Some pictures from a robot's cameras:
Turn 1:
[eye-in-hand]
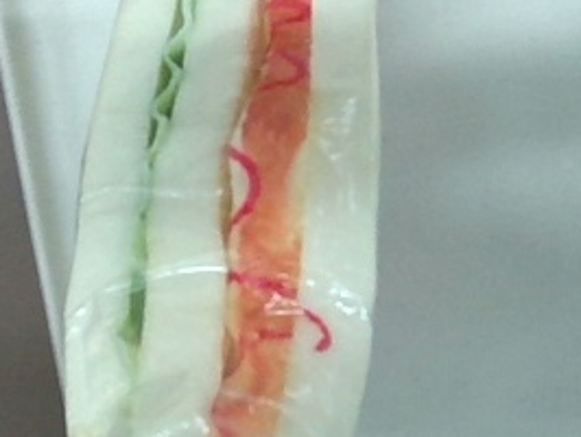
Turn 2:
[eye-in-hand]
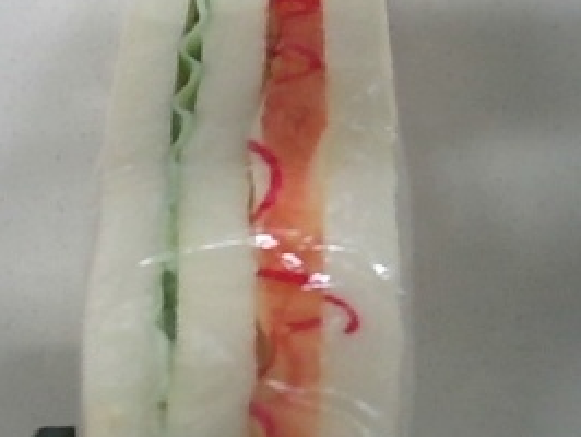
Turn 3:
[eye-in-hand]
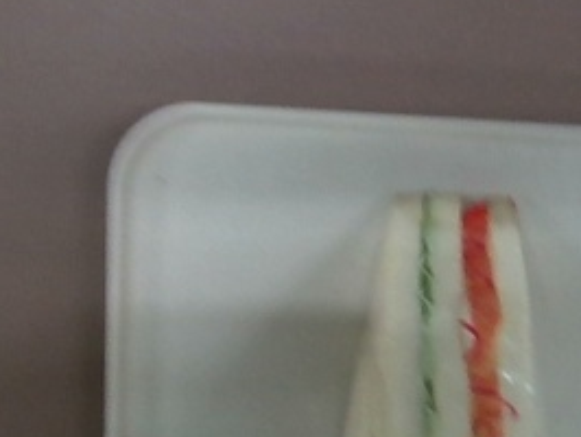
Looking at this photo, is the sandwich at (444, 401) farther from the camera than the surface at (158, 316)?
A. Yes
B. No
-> B
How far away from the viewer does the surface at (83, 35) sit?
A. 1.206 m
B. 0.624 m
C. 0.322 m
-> C
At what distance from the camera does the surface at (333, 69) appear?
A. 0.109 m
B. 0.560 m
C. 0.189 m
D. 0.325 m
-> D
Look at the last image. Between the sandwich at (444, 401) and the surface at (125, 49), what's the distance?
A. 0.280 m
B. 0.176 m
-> B
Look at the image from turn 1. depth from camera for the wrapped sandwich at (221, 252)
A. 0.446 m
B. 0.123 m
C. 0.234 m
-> B
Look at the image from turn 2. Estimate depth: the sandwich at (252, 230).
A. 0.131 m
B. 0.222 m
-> A
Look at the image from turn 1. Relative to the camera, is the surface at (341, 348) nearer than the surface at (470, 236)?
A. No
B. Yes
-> B
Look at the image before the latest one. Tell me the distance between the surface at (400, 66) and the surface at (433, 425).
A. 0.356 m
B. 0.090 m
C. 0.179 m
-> B
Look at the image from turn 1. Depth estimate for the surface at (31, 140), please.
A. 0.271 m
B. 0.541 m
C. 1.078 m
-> A
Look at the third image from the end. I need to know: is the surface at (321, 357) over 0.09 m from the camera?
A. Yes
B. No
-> A
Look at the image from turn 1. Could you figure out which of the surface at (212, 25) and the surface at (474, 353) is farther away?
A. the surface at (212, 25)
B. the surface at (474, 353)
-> B
